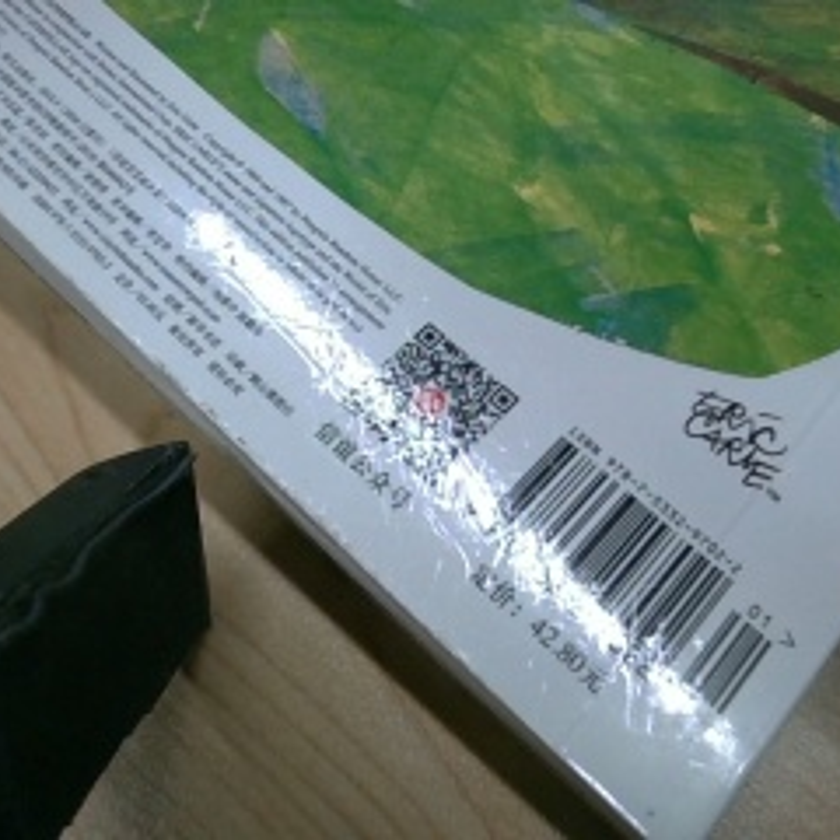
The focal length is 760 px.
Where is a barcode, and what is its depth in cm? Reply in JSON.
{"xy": [638, 565], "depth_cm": 8.4}
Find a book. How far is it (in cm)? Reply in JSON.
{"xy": [596, 274], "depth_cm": 9.8}
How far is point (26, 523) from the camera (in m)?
0.067
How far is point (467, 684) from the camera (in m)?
0.083
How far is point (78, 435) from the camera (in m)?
0.107
